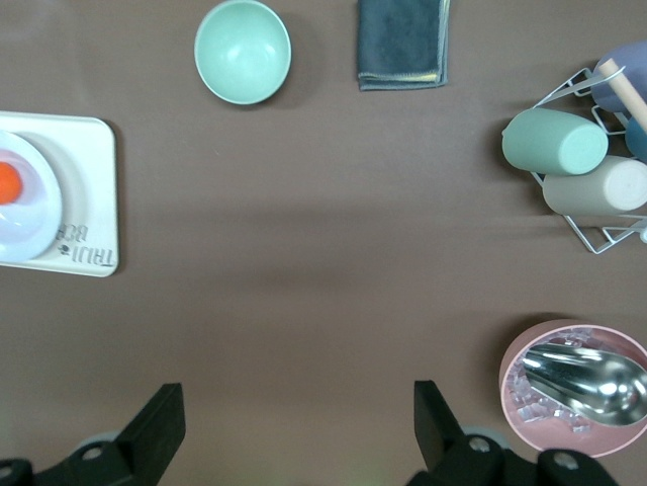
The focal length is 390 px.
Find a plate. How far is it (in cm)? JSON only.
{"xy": [35, 218], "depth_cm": 67.9}
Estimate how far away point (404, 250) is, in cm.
60.6
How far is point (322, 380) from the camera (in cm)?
66.6
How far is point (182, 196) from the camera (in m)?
0.639
